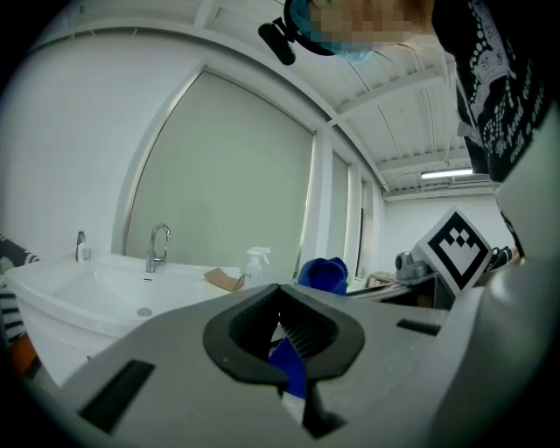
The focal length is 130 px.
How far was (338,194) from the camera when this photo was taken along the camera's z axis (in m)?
2.212

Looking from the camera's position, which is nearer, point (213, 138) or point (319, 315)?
point (319, 315)

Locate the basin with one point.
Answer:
(87,288)

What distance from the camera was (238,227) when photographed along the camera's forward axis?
41.46 inches

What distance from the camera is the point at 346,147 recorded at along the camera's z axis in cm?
212.6

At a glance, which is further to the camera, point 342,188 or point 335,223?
point 342,188

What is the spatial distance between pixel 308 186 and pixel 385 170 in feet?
7.900

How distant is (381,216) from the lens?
9.268 ft

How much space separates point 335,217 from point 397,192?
8.352ft

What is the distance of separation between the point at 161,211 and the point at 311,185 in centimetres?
160.9

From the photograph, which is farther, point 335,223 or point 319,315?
point 335,223

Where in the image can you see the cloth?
(322,272)

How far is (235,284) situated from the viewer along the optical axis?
575mm

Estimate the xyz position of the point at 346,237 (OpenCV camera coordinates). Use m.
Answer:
(1.270, 0.307, 2.256)

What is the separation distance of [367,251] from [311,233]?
1.770m

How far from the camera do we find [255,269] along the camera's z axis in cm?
43.6

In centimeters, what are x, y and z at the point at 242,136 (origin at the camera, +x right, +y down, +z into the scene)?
(-32.8, -79.2, 107.9)

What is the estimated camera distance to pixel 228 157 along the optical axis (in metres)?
1.000

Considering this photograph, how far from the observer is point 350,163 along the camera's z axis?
2.531m
